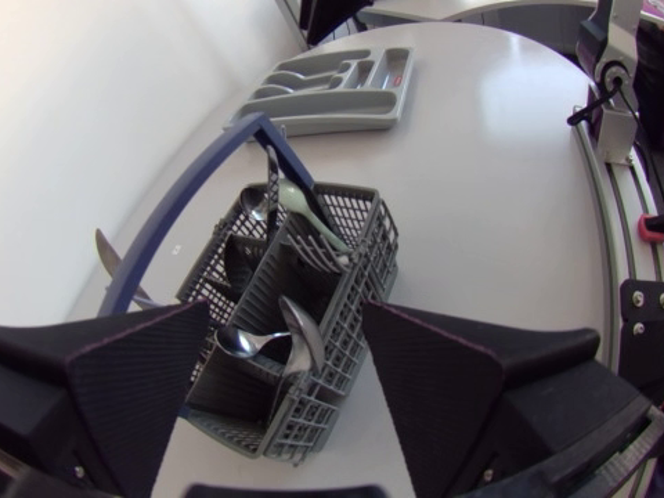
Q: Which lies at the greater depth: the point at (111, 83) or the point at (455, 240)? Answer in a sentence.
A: The point at (111, 83), it's more distant.
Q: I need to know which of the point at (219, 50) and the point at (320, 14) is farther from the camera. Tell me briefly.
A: The point at (219, 50), by depth.
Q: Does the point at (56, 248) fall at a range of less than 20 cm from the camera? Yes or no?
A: no
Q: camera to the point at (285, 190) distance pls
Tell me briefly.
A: Somewhere near 26.4 cm.
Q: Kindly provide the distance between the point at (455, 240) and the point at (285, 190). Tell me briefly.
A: Estimated: 19.7 cm.
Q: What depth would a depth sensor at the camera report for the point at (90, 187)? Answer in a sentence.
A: Its depth is about 54.7 cm.
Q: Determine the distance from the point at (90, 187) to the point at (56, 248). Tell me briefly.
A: 16.5 cm or so.
